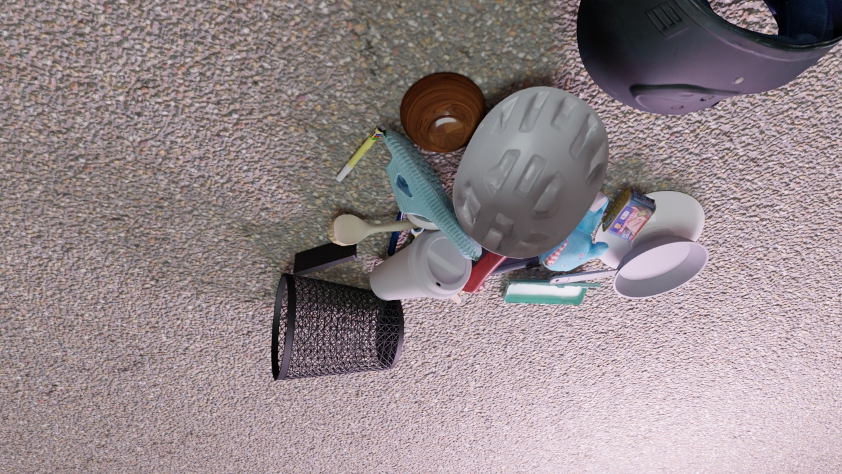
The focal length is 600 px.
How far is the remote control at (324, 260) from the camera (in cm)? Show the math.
Edge pixels: (293, 266), (356, 246)
Physical size across the view ≈ 13.3 cm
Size in the image = √((356 - 293)² + (266 - 246)²) = 66 px
Distance from the camera = focal length × physical size / size in the image = 600 × 13.3 / 66 = 120.9 cm
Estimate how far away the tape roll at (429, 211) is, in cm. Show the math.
Edge pixels: (400, 211), (454, 211)
Physical size across the view ≈ 10.1 cm
Size in the image = 454 - 400 = 54 px
Distance from the camera = focal length × physical size / size in the image = 600 × 10.1 / 54 = 112.2 cm
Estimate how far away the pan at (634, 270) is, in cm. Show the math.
Edge pixels: (550, 282), (707, 251)
Physical size across the view ≈ 33.1 cm
Size in the image = √((707 - 550)² + (282 - 251)²) = 160 px
Distance from the camera = focal length × physical size / size in the image = 600 × 33.1 / 160 = 124.1 cm
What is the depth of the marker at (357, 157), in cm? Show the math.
Edge pixels: (381, 129), (337, 180)
Physical size across the view ≈ 12.1 cm
Size in the image = √((381 - 337)² + (180 - 129)²) = 67 px
Distance from the camera = focal length × physical size / size in the image = 600 × 12.1 / 67 = 108.4 cm
